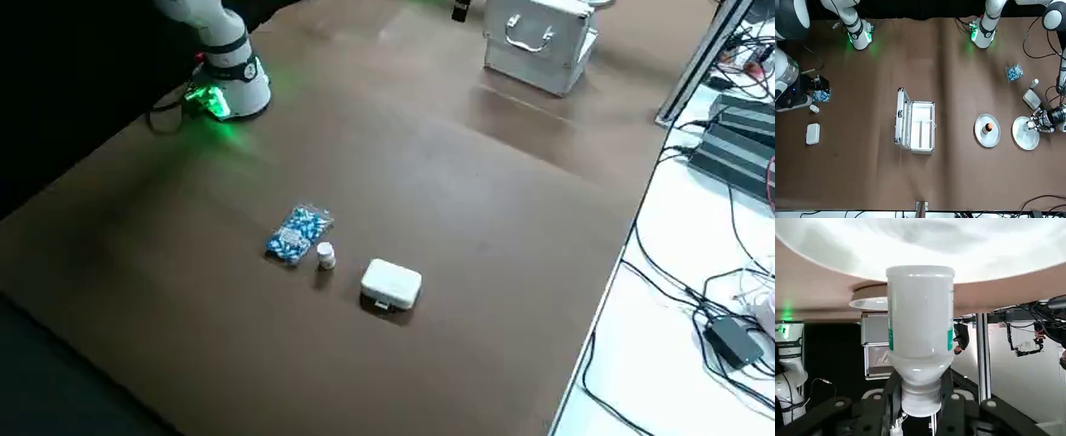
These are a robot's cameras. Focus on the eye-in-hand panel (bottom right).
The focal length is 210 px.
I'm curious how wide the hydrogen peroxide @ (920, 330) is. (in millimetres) That'd be about 40 mm.
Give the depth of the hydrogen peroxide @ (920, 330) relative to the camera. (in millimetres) Close to 124 mm.
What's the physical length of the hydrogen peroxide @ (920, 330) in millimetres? close to 98 mm
